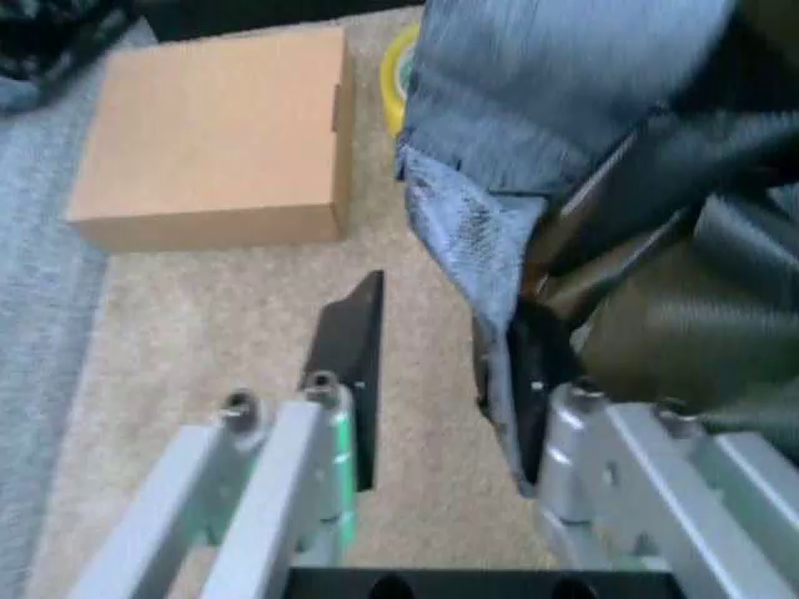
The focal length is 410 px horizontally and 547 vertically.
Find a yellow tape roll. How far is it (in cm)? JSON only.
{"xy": [395, 68], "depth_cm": 45.4}
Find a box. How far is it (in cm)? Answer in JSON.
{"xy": [220, 142], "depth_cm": 42.6}
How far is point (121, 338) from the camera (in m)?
0.430
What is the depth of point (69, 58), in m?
0.559
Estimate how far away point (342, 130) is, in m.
0.436
